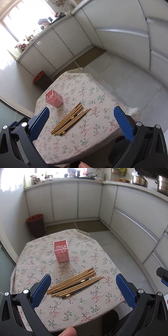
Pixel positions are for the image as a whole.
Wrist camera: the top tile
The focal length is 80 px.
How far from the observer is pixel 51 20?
3.900ft

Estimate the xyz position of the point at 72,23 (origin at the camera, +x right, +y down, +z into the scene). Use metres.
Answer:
(-0.171, -0.973, 1.005)

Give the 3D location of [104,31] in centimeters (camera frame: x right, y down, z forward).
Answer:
(22.2, -56.6, 71.4)

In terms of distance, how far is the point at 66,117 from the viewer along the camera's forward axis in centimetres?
42.7

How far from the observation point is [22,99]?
744 mm

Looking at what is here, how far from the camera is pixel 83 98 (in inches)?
17.98

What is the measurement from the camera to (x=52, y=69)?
1352 mm

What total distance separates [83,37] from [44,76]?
3.020ft

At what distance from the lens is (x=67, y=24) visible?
38.92 inches

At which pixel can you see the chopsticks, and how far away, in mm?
(73, 121), 391 mm

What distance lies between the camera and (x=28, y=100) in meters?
0.83

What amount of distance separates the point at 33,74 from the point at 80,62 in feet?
2.89

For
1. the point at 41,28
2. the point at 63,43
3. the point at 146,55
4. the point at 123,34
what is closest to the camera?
the point at 146,55

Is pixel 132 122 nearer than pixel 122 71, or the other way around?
pixel 132 122

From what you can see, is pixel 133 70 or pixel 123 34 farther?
pixel 133 70

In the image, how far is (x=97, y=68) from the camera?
989 millimetres

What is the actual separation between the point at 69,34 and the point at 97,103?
1.19m

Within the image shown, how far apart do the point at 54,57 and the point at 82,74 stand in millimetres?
890

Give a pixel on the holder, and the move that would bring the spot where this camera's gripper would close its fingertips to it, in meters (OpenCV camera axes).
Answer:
(54, 99), offset (-0.184, 0.055, 0.342)

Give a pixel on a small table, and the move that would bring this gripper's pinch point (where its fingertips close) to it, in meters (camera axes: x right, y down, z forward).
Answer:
(93, 137), offset (0.047, 0.194, 0.163)
